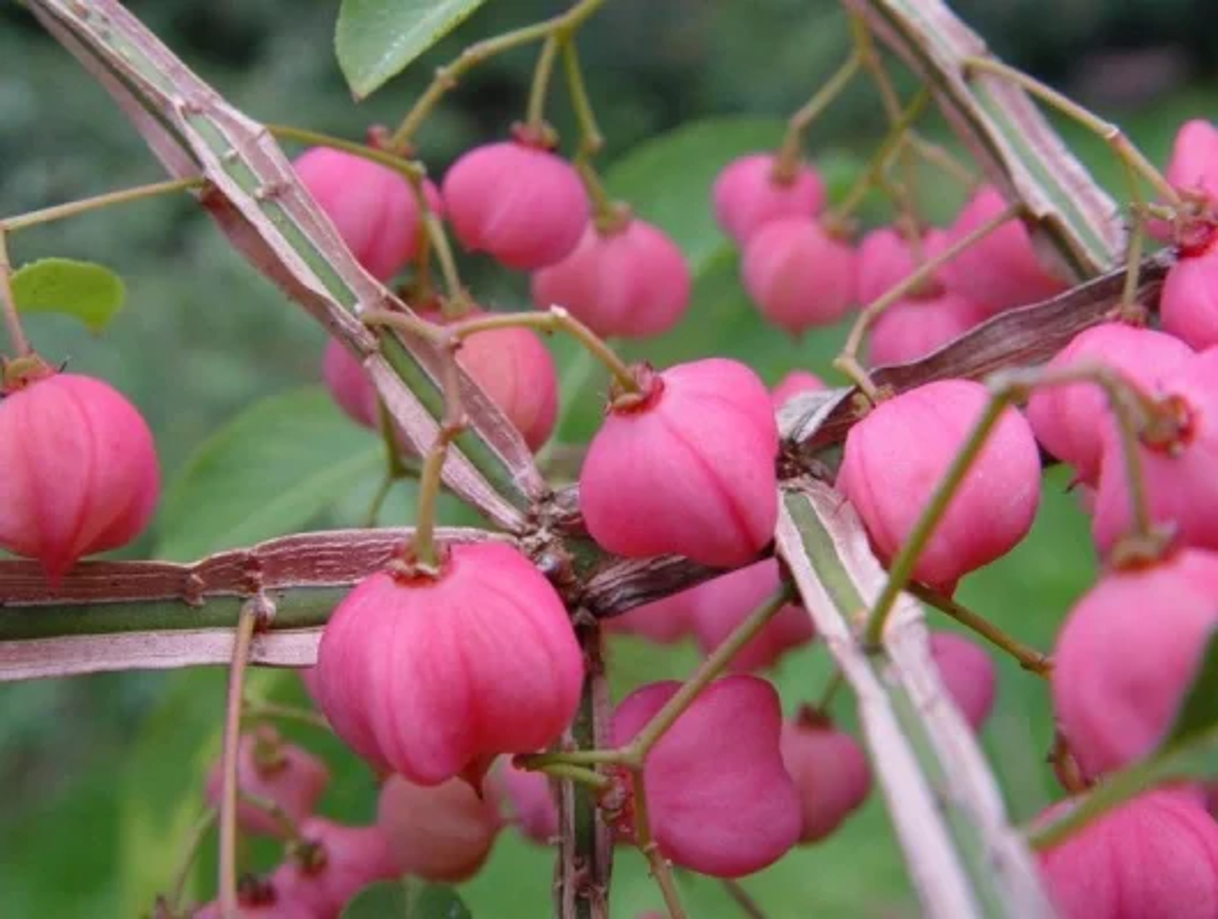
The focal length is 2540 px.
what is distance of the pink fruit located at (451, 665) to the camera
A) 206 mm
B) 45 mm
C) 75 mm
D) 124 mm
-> D) 124 mm
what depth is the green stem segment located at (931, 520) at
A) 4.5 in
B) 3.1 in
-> A) 4.5 in
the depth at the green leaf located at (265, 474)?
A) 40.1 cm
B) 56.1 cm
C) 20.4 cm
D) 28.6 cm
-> C) 20.4 cm
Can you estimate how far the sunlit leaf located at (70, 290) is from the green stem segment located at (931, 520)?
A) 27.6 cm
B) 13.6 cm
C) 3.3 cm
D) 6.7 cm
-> D) 6.7 cm
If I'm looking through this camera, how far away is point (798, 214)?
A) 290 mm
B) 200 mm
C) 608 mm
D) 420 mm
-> B) 200 mm
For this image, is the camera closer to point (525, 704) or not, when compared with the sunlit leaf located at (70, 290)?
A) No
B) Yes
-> B) Yes
